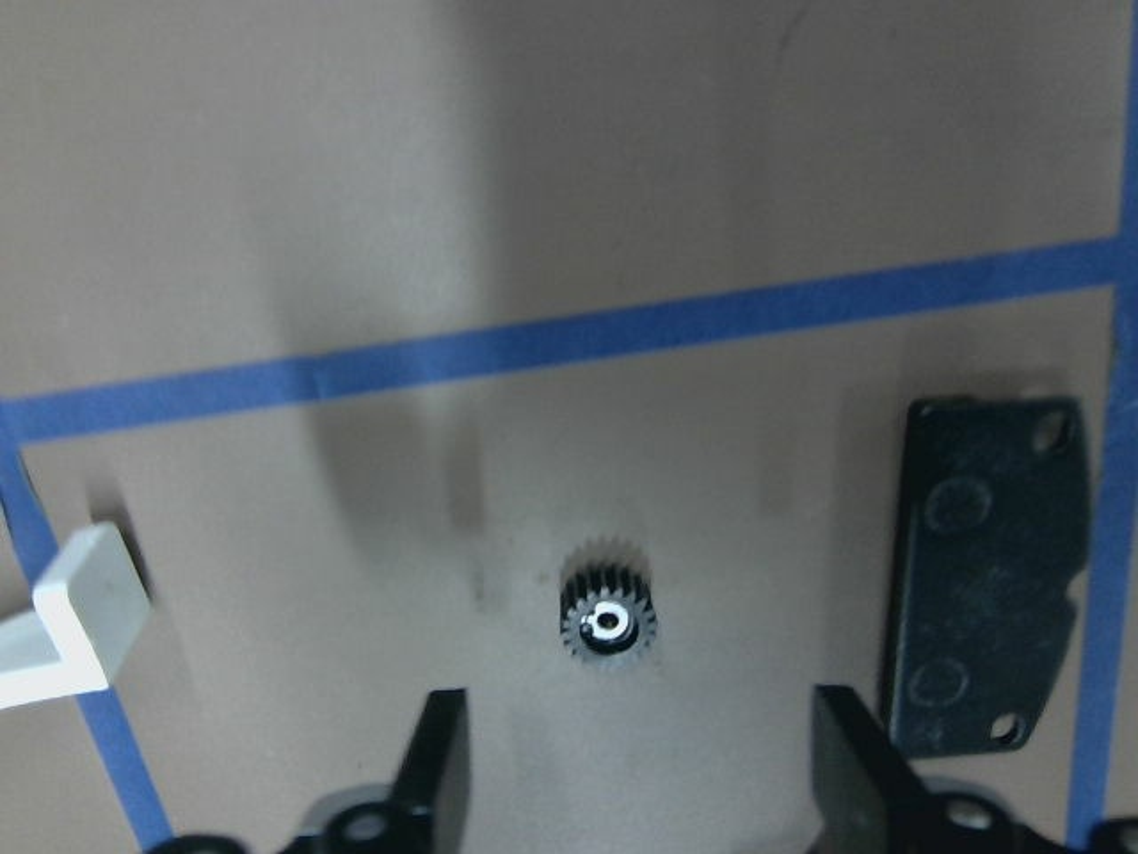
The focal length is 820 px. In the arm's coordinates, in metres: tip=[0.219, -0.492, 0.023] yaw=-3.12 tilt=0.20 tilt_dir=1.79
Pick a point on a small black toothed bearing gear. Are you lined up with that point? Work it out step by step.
Small black toothed bearing gear: at (607, 596)
Going straight down, the gripper lands at: (623, 643)
Gap right in the picture: about -0.004 m
Gap up in the picture: about 0.012 m
Picture right, in the arm's axes = (cos(yaw), sin(yaw)) = (cos(-3.12), sin(-3.12)) = (-1.000, -0.022)
Picture up, in the arm's axes = (-sin(yaw), cos(yaw)) = (0.022, -1.000)
Move = gap right * picture right + gap up * picture up = -0.004 * (-1.000, -0.022) + 0.012 * (0.022, -1.000) = (0.004, -0.012) m
Target = tip + move = (0.219, -0.492) + (0.004, -0.012) = (0.223, -0.504) m
Length of the move = sqrt(0.004^2 + (-0.012)^2) = 0.013 m
Lined up (within 0.02 m)? 0.013 < 0.02, so yes
